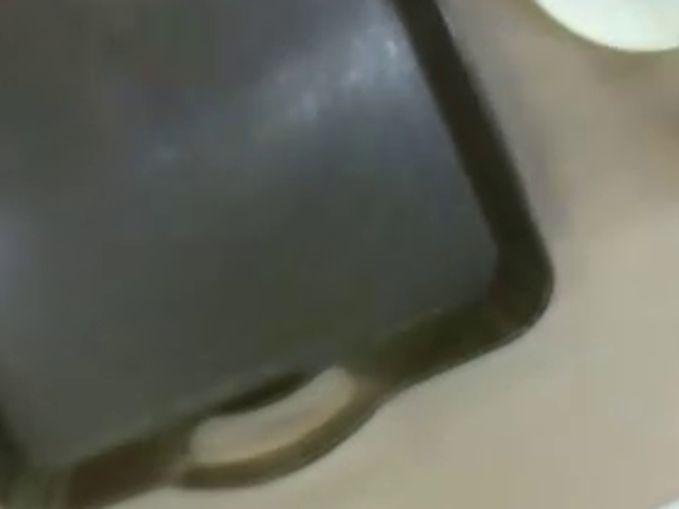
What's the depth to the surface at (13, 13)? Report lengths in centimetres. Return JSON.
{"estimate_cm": 36.6}
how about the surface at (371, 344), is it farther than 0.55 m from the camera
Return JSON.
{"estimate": false}
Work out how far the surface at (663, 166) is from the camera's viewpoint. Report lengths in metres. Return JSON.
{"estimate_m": 0.381}
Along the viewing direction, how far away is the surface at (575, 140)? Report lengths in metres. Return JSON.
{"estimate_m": 0.378}
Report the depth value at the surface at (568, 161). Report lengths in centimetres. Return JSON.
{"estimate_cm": 38.1}
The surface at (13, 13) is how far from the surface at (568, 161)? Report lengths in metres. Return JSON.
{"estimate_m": 0.256}
